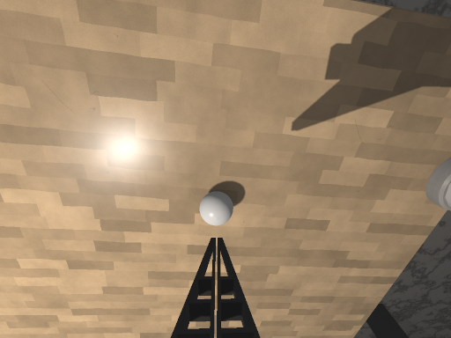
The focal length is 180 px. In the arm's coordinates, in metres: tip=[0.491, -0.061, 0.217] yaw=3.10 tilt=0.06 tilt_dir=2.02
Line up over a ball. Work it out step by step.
Ball: pixel (216, 208)
Going straight down, the gripper lands at: (214, 162)
Gap right in the image ~ 0.002 m
Gap up in the image ~ -0.042 m
Image right, in the arm's axes = (cos(yaw), sin(yaw)) = (cos(3.10), sin(3.10)) = (-0.999, 0.042)
Image up, in the arm's axes = (-sin(yaw), cos(yaw)) = (-0.042, -0.999)
Move = gap right * image right + gap up * image up = 0.002 * (-0.999, 0.042) + (-0.042) * (-0.042, -0.999) = (0.000, 0.042) m
New position = tip + move = (0.491, -0.061) + (0.000, 0.042) = (0.491, -0.019) m
Distance to move = sqrt(0.000**2 + 0.042**2) = 0.042 m
Already lined up (within 0.02 m)? 0.042 >= 0.02, so no
